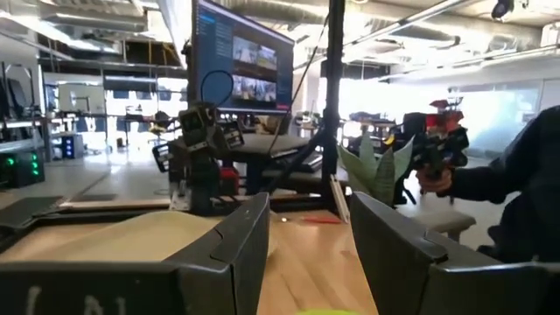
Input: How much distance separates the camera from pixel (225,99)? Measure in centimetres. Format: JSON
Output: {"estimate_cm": 116.3}
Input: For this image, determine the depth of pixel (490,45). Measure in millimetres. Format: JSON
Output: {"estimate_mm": 4675}
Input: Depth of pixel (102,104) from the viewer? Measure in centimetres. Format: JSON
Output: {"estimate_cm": 514.5}
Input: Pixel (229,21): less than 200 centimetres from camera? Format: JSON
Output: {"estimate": true}
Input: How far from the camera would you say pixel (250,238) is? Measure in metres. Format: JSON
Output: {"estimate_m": 0.078}
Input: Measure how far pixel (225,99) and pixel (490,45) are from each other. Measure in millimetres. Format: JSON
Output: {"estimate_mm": 5379}
